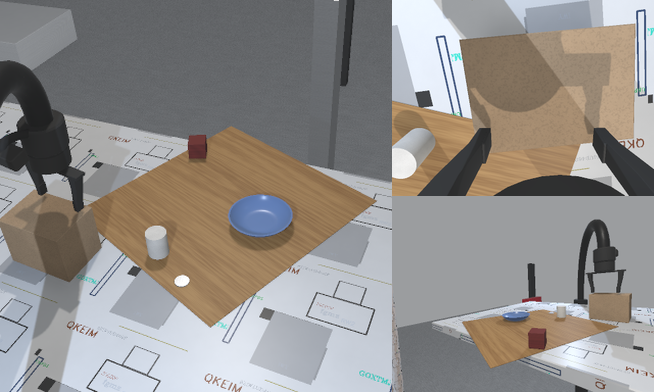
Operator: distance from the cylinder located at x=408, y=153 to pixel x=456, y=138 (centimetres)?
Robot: 5.9cm.
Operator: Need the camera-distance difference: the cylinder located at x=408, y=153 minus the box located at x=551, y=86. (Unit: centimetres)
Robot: 7.7cm.
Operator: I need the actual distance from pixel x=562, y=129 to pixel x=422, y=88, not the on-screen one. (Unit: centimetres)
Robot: 18.7cm.
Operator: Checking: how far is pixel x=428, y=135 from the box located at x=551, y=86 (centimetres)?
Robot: 19.2cm.
